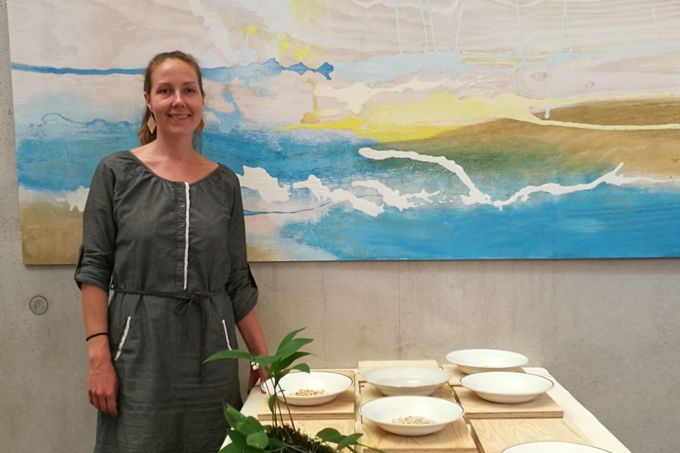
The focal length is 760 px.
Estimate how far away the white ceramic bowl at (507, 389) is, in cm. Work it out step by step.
Opposite edges: (461, 383), (553, 383)
Actual size: about 22.3 cm
Size in the image = 553 - 461 = 92 px
Distance = focal length * actual size / size in the image = 760 * 22.3 / 92 = 184.2 cm
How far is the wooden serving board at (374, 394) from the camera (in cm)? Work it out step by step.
Opposite edges: (359, 393), (454, 391)
Actual size: about 24.2 cm
Size in the image = sqrt((454 - 359)^2 + (393 - 391)^2) = 95 px
Distance = focal length * actual size / size in the image = 760 * 24.2 / 95 = 193.6 cm
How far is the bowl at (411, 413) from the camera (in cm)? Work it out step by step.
Opposite edges: (360, 414), (463, 414)
Actual size: about 22.0 cm
Size in the image = 463 - 360 = 103 px
Distance = focal length * actual size / size in the image = 760 * 22.0 / 103 = 162.3 cm
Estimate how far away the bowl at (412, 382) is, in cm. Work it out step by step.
Opposite edges: (363, 377), (450, 377)
Actual size: about 22.0 cm
Size in the image = 450 - 363 = 87 px
Distance = focal length * actual size / size in the image = 760 * 22.0 / 87 = 192.2 cm
